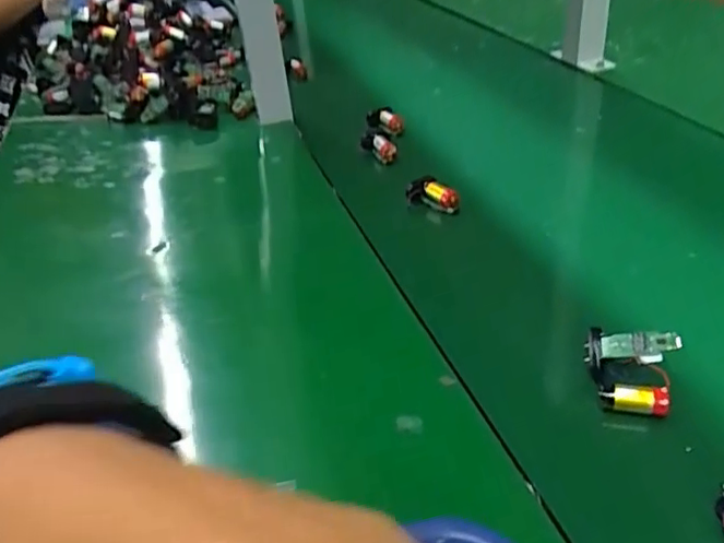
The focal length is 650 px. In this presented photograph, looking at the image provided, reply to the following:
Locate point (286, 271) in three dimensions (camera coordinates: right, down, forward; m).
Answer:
(-0.082, 0.000, 0.707)

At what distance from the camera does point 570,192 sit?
80.0cm

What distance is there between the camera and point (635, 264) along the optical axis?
2.643 ft

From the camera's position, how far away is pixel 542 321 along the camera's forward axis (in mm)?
842

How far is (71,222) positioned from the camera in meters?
0.609

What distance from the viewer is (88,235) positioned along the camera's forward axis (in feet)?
1.887

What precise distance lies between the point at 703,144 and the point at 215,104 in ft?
1.922

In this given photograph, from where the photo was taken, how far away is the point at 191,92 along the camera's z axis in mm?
821

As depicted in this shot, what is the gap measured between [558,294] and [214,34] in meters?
0.714

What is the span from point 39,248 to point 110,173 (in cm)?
13.2

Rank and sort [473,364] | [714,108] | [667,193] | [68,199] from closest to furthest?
[68,199] → [667,193] → [473,364] → [714,108]

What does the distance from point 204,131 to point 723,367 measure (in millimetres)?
688

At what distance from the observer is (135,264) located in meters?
0.550

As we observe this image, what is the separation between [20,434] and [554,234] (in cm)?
71.9

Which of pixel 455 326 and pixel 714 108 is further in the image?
pixel 714 108

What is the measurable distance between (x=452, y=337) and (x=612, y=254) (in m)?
0.225

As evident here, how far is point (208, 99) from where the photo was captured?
820 mm

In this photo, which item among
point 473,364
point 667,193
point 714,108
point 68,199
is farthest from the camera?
point 714,108

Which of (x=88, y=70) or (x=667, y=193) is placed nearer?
(x=667, y=193)

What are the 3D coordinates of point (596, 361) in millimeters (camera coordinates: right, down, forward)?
(143, 55, 394)

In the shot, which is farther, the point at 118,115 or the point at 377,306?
the point at 118,115

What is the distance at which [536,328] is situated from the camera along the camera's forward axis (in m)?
0.844

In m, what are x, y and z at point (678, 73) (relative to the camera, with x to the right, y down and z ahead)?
(0.453, -0.283, 0.924)
